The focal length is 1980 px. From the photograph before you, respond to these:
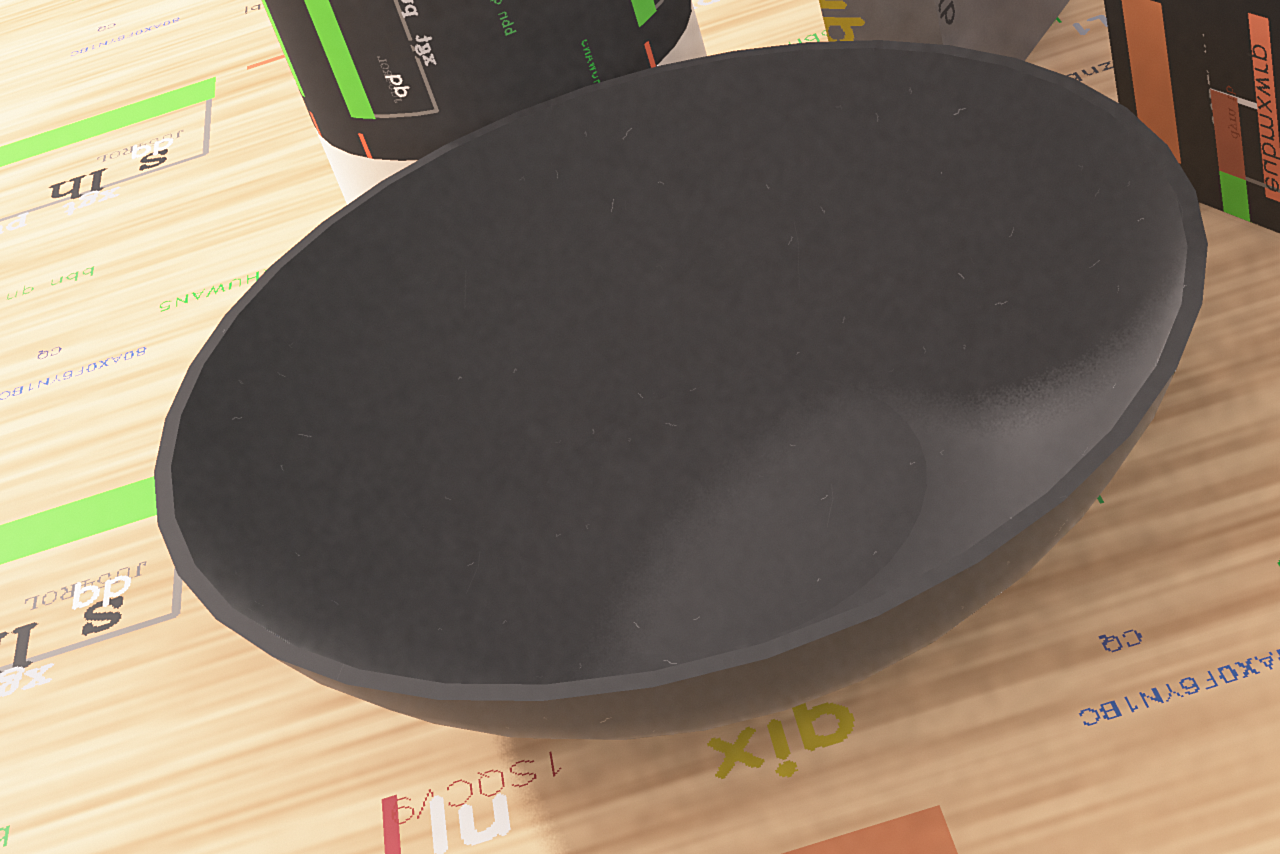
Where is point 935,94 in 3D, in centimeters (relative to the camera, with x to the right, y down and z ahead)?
(5.6, -6.2, 37.2)

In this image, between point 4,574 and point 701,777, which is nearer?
point 701,777

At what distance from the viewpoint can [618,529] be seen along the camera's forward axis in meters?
0.354

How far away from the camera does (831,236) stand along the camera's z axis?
0.386m

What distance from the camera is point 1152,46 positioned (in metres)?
0.377

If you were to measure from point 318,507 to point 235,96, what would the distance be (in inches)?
9.46

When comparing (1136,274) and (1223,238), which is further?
(1223,238)

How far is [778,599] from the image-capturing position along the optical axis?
0.328 metres

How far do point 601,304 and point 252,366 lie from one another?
0.073m

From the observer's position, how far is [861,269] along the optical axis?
0.381m

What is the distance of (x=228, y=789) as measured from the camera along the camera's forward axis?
0.334 m

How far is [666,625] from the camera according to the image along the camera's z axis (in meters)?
0.331

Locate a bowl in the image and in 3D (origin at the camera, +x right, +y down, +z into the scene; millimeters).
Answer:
[686, 388], at (9, -7, 382)

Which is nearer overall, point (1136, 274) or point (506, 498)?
point (1136, 274)

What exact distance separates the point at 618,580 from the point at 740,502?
2.6 centimetres

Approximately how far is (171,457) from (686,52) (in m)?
0.153

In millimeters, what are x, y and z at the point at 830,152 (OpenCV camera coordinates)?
(37, -54, 387)

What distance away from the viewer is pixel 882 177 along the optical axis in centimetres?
38.1
